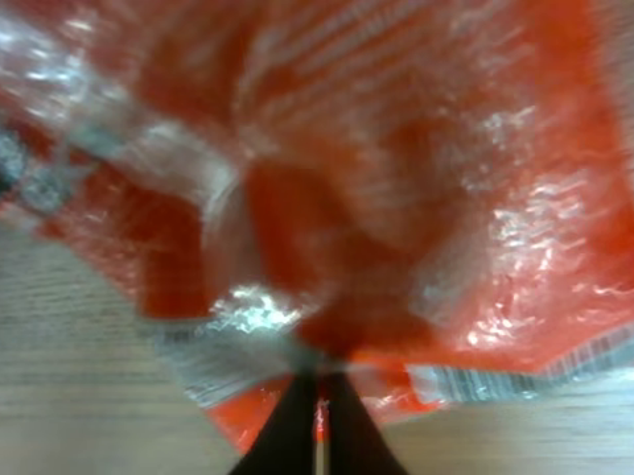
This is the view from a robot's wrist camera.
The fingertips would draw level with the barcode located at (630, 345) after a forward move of 0.6 centimeters.
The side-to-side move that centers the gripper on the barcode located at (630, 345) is 7.1 centimeters to the right.
